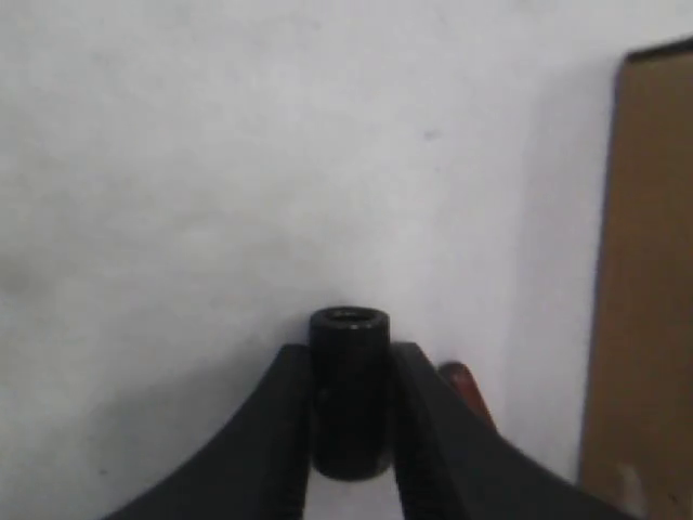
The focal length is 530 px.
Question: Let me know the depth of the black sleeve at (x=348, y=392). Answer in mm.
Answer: About 107mm.

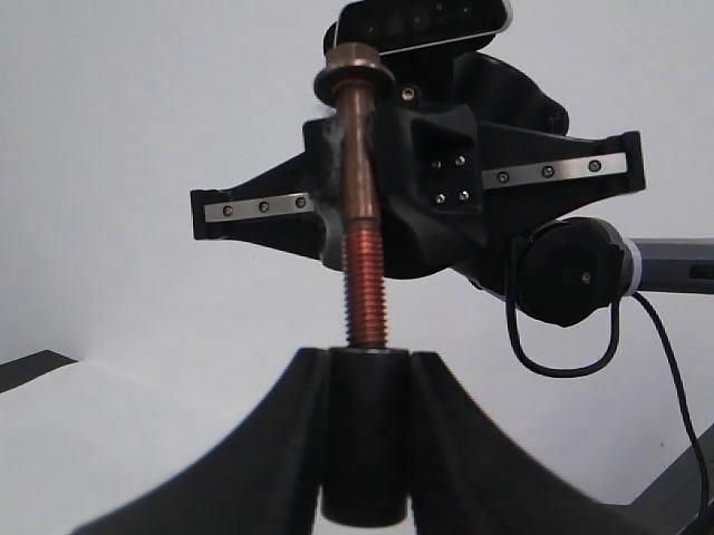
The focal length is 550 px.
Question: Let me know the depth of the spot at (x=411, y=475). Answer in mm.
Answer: About 107mm.

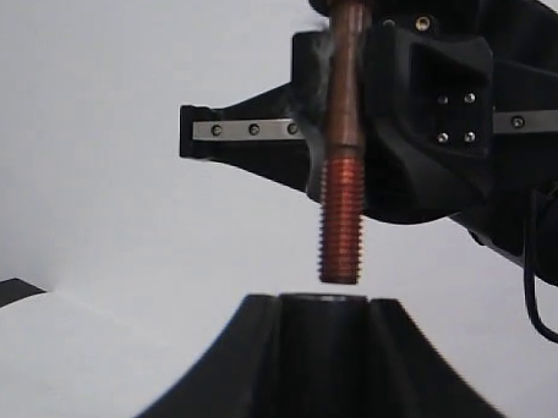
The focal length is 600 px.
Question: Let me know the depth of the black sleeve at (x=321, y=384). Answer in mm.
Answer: About 106mm.

